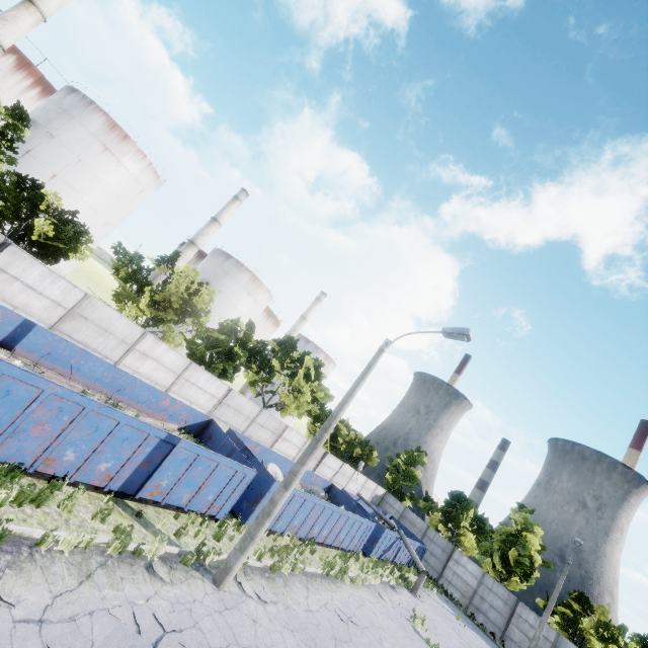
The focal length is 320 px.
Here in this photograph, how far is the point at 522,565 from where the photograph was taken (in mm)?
28406

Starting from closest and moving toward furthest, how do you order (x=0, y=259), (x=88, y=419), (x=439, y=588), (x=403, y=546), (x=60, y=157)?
(x=88, y=419) → (x=0, y=259) → (x=403, y=546) → (x=439, y=588) → (x=60, y=157)

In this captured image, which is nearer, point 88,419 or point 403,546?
point 88,419

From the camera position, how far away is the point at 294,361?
2717 cm

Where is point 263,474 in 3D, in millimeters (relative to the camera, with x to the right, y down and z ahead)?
(-2647, 6606, 14234)

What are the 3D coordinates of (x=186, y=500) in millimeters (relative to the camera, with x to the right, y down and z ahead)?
(-4721, 6079, 11148)

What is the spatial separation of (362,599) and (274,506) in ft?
33.3

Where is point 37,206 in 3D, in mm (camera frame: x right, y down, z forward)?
(-13153, -5424, 14898)

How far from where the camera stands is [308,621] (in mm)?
10781

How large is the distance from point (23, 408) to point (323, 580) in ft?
44.6

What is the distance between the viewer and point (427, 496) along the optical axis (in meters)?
39.4

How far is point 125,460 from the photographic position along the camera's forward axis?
934cm

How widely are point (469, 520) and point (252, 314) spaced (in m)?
41.0

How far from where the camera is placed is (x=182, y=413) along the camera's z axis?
14.8m

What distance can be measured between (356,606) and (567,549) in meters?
97.4

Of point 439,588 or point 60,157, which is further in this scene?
point 60,157

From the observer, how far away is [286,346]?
27.7 m

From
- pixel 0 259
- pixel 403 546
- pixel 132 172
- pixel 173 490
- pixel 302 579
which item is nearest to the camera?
pixel 173 490

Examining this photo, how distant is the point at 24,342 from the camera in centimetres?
1045

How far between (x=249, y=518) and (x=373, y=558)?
13848mm

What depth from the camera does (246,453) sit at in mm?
15445

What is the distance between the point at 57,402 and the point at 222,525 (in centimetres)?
762

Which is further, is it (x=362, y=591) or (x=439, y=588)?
(x=439, y=588)
